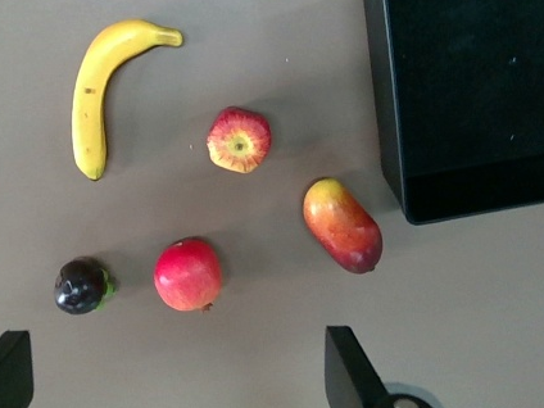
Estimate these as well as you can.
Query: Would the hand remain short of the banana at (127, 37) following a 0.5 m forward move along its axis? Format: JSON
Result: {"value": false}
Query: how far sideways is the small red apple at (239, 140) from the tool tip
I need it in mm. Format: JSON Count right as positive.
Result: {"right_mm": 36}
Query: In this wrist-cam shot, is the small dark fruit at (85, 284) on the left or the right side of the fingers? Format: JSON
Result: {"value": "left"}
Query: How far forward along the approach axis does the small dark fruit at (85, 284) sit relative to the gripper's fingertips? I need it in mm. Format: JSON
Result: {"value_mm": 397}
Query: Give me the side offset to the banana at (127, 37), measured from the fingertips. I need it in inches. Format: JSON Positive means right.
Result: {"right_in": -3.0}
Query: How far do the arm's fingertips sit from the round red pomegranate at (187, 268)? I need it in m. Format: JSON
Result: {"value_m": 0.390}
